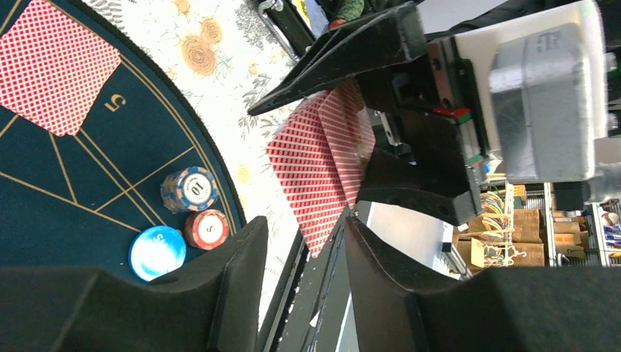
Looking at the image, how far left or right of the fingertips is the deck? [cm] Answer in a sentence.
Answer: To be in line with the deck, the fingertips should slide 0.4 cm right.
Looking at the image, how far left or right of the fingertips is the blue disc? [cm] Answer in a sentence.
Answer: To be in line with the blue disc, the fingertips should slide 13.7 cm left.
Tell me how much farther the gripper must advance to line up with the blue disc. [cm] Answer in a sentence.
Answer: Projected onto the approach axis, the distance from the fingertips to the blue disc comes to 4.8 cm.
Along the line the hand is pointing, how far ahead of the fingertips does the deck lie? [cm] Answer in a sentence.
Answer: For the fingertips to be even with the deck, the arm must advance 2.8 cm.
